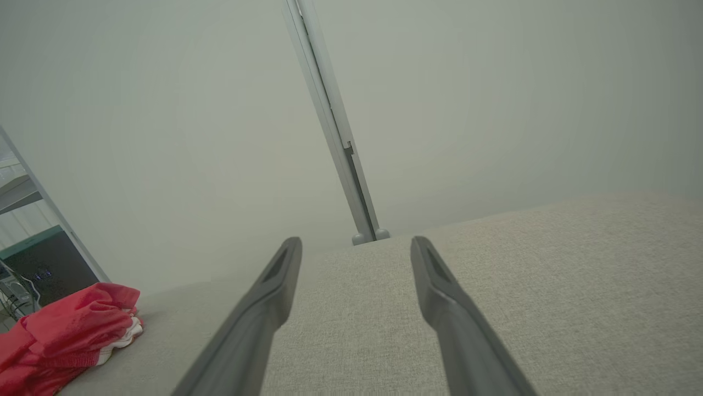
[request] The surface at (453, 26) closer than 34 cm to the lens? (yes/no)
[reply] No.
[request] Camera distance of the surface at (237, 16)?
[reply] 60 cm.
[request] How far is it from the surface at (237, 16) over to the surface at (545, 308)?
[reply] 78 cm.
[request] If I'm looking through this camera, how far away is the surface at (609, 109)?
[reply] 58 cm.
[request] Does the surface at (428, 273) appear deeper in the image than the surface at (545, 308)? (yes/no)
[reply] No.
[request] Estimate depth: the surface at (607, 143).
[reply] 61 cm.
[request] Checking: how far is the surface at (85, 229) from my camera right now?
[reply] 89 cm.
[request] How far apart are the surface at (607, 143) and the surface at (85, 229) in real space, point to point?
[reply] 154 cm.
